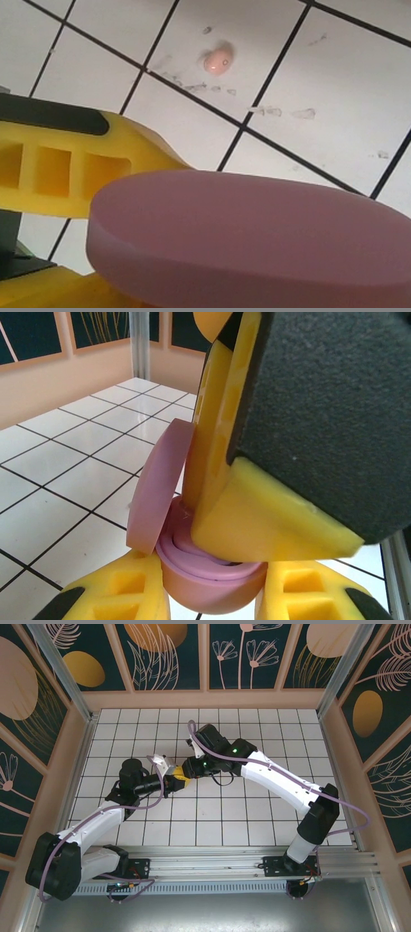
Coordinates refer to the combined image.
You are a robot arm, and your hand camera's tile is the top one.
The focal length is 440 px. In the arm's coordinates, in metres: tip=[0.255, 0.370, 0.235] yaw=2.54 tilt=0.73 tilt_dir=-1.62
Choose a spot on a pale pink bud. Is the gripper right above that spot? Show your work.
Pale pink bud: at (217, 57)
Going straight down, the gripper lands at: (200, 284)
Offset right in the image ≈ -0.078 m, ignoring height (the point only appears right of the landing spot because of the viewpoint)
Offset up in the image ≈ 0.112 m
Image right, in the arm's axes = (cos(yaw), sin(yaw)) = (cos(2.54), sin(2.54)) = (-0.824, 0.566)
Image up, in the arm's axes = (-sin(yaw), cos(yaw)) = (-0.566, -0.824)
Move = offset right × image right + offset up × image up = -0.078 × (-0.824, 0.566) + 0.112 × (-0.566, -0.824) = (0.001, -0.136) m
Target = tip + move = (0.255, 0.370) + (0.001, -0.136) = (0.256, 0.234) m
Distance to move = √(0.001² + (-0.136)²) = 0.136 m
Lined up (within 0.02 m)? 0.136 ≥ 0.02, so no
